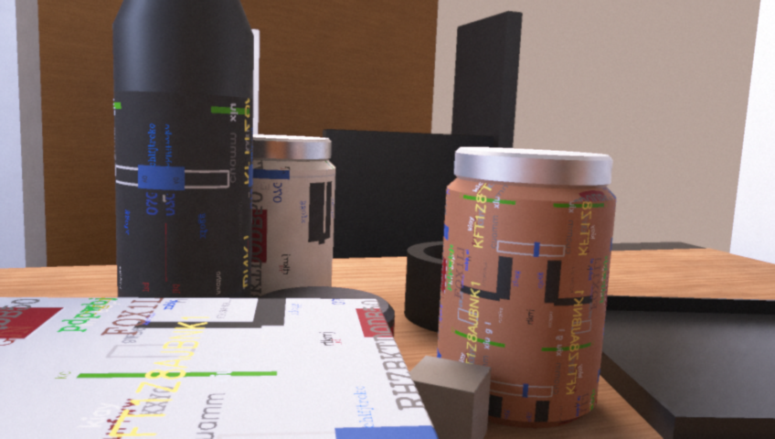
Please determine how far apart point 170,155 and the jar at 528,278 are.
192 millimetres

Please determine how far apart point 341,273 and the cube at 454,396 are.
341 millimetres

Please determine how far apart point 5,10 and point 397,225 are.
1261 millimetres

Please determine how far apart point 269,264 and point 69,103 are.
3243 millimetres

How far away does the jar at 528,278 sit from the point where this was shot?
281 millimetres

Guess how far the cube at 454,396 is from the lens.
261 millimetres

